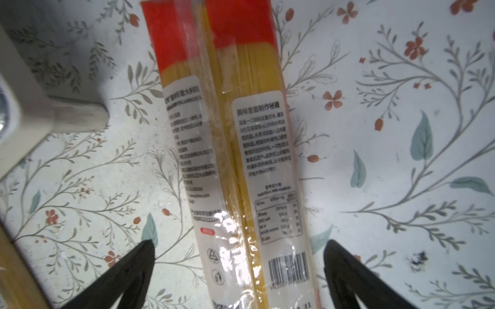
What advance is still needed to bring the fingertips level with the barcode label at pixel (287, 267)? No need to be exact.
9 millimetres

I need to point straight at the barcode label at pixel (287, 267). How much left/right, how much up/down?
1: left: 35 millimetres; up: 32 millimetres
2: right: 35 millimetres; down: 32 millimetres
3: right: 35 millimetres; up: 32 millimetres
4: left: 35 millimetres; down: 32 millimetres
2

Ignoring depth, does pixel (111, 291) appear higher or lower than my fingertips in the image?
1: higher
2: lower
2

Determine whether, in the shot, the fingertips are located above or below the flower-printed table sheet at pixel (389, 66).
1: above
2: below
2

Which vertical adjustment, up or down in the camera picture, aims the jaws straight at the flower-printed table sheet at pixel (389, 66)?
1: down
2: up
2

